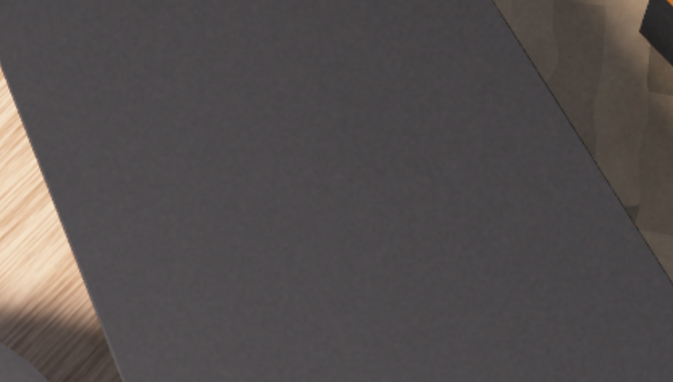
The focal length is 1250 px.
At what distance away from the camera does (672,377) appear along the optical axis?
13.96 inches

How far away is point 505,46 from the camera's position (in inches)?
16.30

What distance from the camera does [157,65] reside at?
411 millimetres

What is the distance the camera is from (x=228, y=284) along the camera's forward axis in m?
0.37

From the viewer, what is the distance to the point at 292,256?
0.38 metres

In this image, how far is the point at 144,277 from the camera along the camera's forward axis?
14.66 inches

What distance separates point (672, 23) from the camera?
0.48m

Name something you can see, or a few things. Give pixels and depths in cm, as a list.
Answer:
- box (334, 232): 38.0 cm
